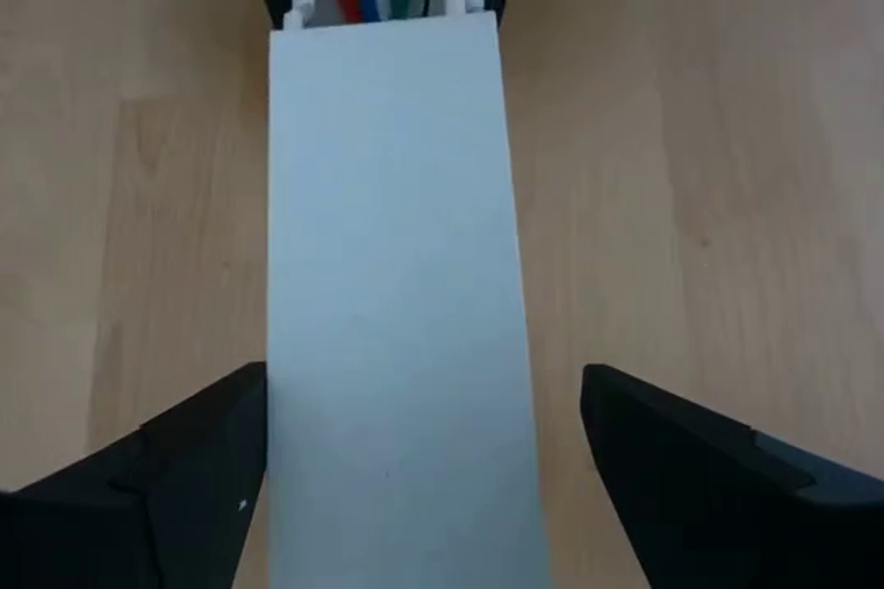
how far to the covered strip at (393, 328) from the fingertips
0.018 meters
